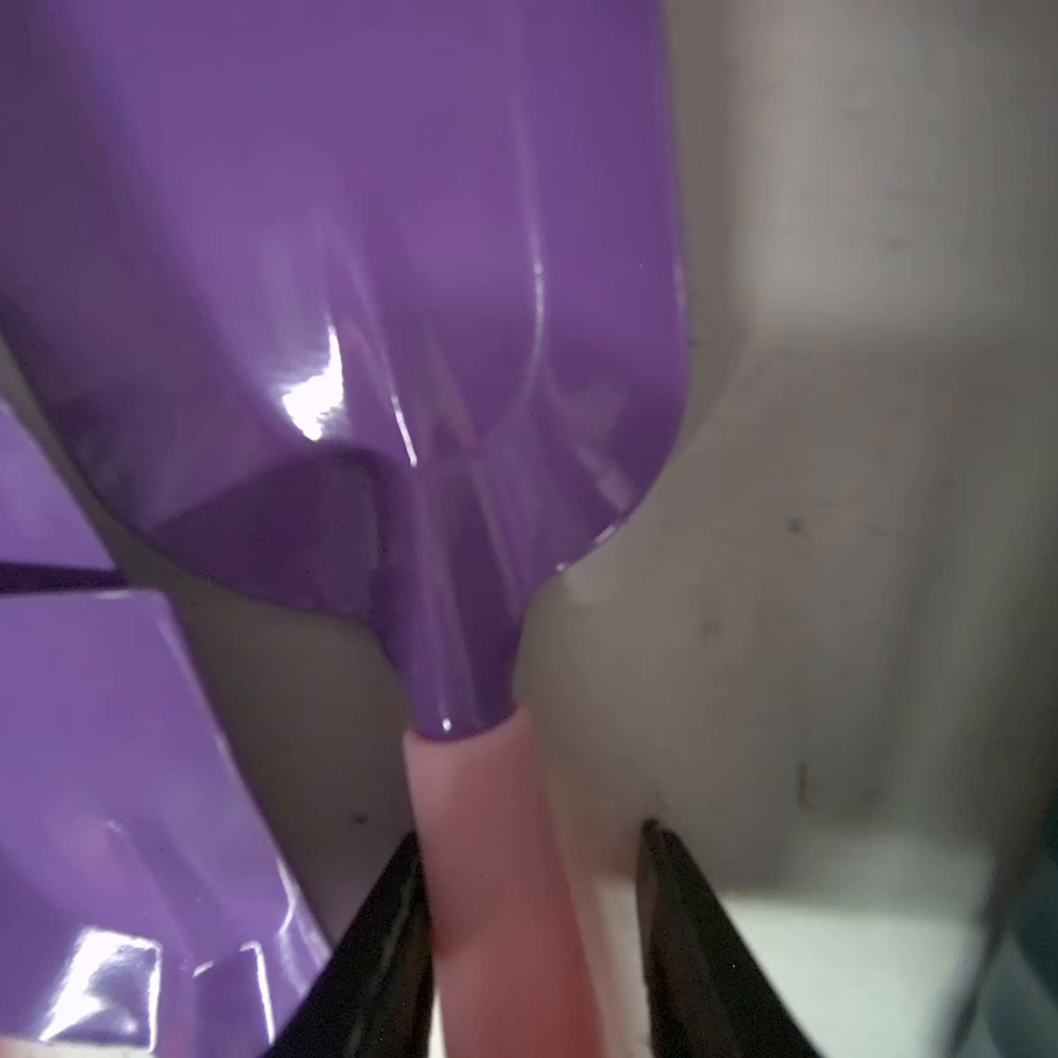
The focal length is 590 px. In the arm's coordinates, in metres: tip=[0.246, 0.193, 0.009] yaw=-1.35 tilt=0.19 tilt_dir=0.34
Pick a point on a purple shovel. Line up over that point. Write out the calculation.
Purple shovel: pixel (325, 274)
Spot straight below the gripper: (536, 861)
Gap right in the image ~ -0.024 m
Gap up in the image ~ 0.081 m
Image right, in the arm's axes = (cos(yaw), sin(yaw)) = (cos(-1.35), sin(-1.35)) = (0.219, -0.976)
Image up, in the arm's axes = (-sin(yaw), cos(yaw)) = (0.976, 0.219)
Move = gap right * image right + gap up * image up = -0.024 * (0.219, -0.976) + 0.081 * (0.976, 0.219) = (0.074, 0.041) m
Target = tip + move = (0.246, 0.193) + (0.074, 0.041) = (0.320, 0.234) m
Length of the move = sqrt(0.074**2 + 0.041**2) = 0.085 m
Lined up before the move (within 0.02 m)? 0.085 >= 0.02, so no
